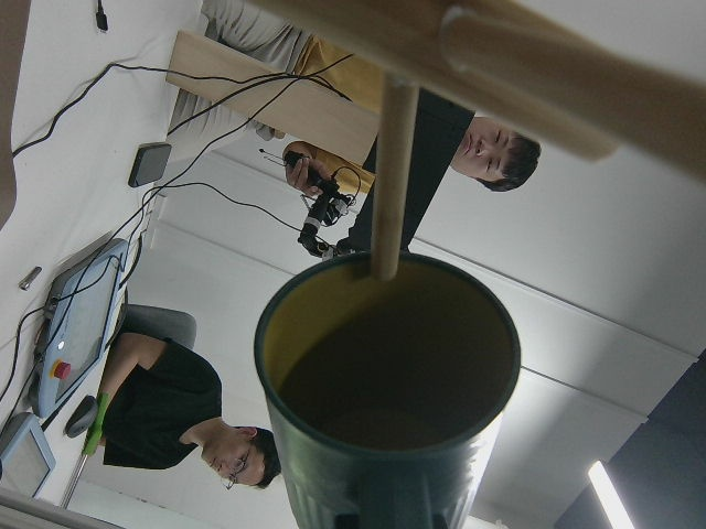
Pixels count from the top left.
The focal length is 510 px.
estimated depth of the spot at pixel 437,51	0.11 m
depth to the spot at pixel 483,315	0.16 m
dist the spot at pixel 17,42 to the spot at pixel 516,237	2.29 m
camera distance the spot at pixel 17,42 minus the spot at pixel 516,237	-2.06 m
